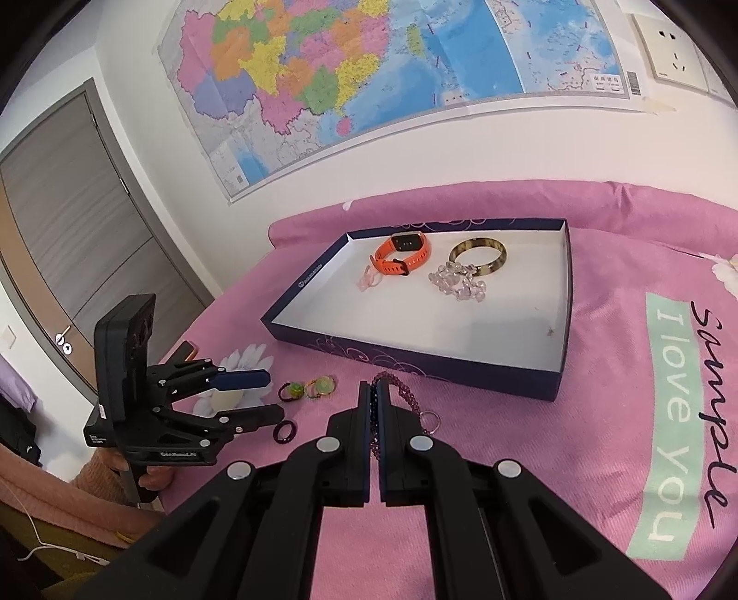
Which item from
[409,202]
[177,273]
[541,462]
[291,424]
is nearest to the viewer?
[541,462]

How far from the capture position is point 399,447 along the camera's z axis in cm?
7.9

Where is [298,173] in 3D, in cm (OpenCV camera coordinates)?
(-14.8, -29.5, 50.5)

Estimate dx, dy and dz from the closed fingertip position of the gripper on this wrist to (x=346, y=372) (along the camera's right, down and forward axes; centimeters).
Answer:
(-2.2, 0.9, 11.1)

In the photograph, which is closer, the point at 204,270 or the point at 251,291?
the point at 251,291

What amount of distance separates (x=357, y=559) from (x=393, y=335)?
7.16 inches

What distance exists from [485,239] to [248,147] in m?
0.558

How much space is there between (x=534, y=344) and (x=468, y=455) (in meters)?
0.094

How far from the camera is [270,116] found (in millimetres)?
419

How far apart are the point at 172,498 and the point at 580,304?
424 mm

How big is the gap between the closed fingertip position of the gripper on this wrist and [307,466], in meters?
0.065

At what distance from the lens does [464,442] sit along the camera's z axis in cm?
15.5

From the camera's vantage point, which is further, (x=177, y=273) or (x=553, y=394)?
(x=177, y=273)

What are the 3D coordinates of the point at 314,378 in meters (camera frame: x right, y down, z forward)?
(-0.051, 0.054, 0.250)

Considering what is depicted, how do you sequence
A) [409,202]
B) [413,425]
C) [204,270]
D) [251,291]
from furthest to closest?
[204,270], [251,291], [409,202], [413,425]

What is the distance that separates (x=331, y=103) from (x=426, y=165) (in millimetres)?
186

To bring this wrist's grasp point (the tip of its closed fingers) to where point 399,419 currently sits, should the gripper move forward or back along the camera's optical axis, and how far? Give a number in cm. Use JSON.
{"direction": "back", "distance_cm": 3.6}

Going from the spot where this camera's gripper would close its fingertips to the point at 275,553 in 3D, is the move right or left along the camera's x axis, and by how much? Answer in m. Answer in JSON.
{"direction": "left", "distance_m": 0.020}

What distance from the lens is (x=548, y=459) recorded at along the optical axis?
12.2cm

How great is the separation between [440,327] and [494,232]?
0.440 feet

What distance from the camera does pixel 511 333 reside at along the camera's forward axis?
19.7cm

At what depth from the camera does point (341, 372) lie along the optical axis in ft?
0.797

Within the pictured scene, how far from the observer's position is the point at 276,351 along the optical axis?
0.305 metres

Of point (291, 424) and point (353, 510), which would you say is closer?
point (353, 510)

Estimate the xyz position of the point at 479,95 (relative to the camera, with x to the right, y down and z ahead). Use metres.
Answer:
(0.131, -0.271, 0.243)

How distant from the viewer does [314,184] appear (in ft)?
1.667

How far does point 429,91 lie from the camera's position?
0.271m
